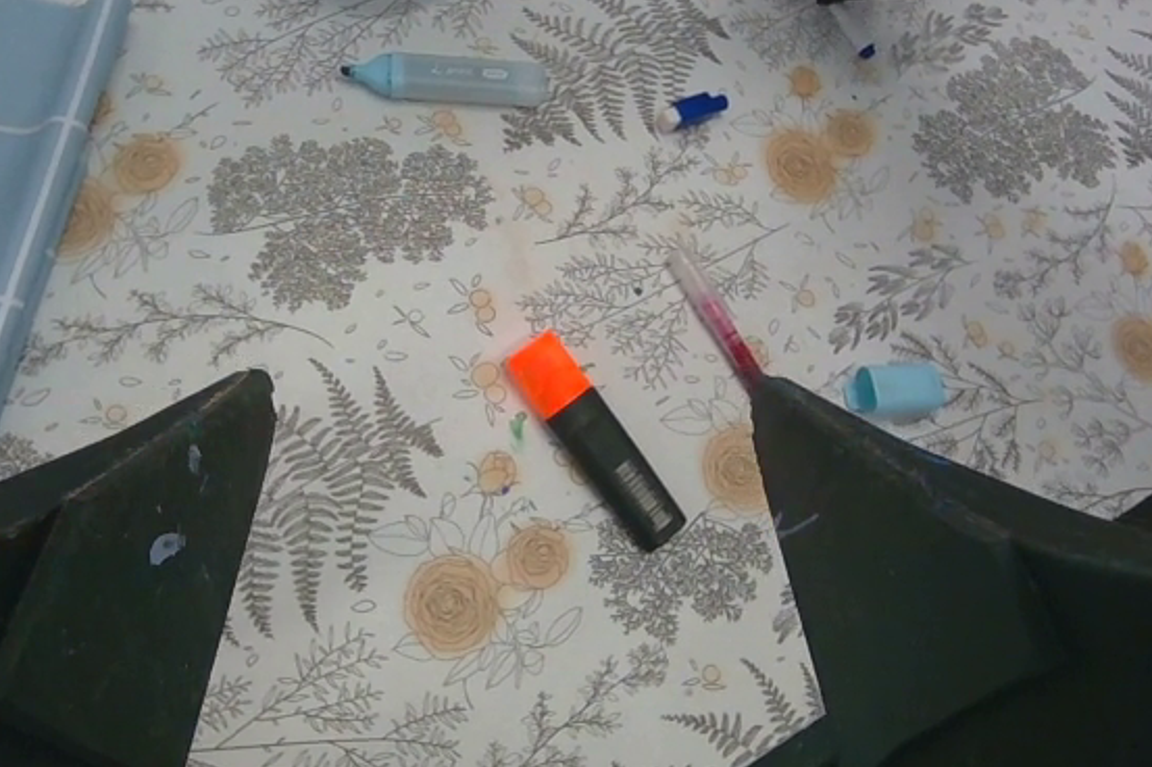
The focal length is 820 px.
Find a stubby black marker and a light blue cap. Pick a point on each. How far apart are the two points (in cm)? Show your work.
Stubby black marker: at (561, 392), depth: about 36.0 cm
Light blue cap: at (898, 392), depth: about 39.0 cm
Offset across the image: about 16.4 cm
Depth offset = 39.0 - 36.0 = 3.0 cm
Straight-line distance = sqrt(offset across the image^2 + depth offset^2) = sqrt(16.4^2 + 3.0^2) = 16.7 cm
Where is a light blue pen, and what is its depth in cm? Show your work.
Pixel: (398, 73)
Opposite edges: (342, 71), (547, 87)
Apparent size = sqrt((547 - 342)^2 + (87 - 71)^2) = 206 px
True size: about 10.2 cm
Depth = focal length * true size / apparent size = 820 * 10.2 / 206 = 40.6 cm
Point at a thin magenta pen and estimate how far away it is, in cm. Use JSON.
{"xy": [698, 292], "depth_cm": 39.9}
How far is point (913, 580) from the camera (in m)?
0.09
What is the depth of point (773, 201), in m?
0.43
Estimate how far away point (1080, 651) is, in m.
0.06
